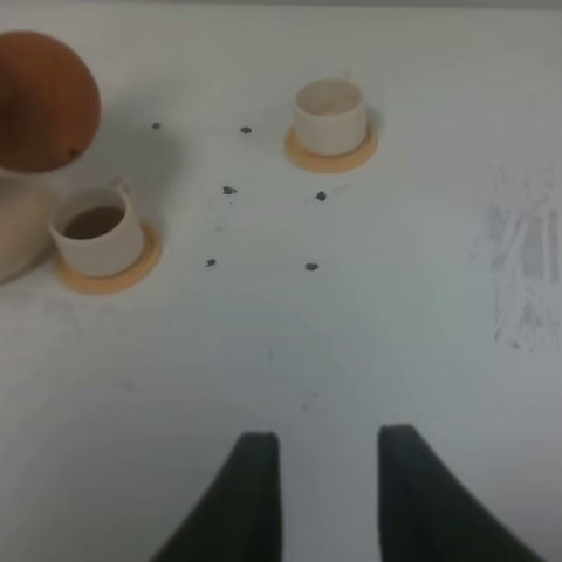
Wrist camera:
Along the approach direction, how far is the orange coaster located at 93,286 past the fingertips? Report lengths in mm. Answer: The orange coaster located at 93,286: 285 millimeters.
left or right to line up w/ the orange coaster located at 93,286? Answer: It's left for the orange coaster located at 93,286.
